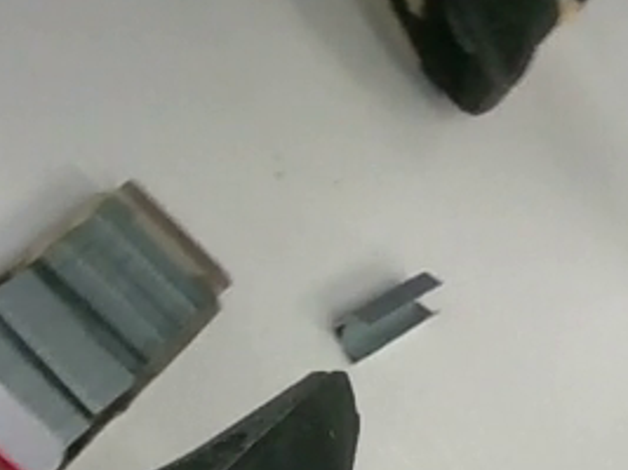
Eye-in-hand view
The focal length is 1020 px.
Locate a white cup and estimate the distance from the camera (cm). I can't find the white cup in this picture.
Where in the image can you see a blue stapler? This image doesn't seem to have a blue stapler in it.
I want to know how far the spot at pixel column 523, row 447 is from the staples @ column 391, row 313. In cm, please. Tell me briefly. Estimated: 6.7 centimeters.
